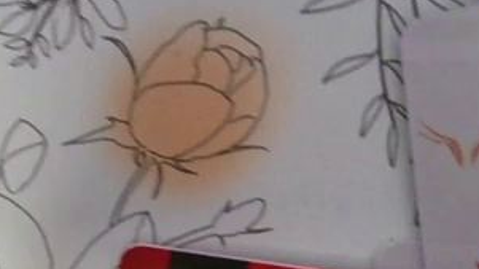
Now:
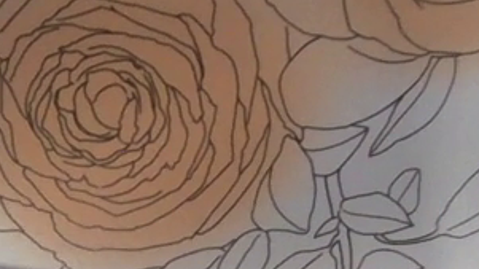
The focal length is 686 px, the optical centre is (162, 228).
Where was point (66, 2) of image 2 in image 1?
moved
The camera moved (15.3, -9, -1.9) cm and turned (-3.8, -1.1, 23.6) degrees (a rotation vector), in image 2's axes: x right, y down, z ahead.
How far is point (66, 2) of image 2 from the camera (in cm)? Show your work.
Match in image 1: it moved, so can't triangulate
Estimated depth ≈ 7.2 cm
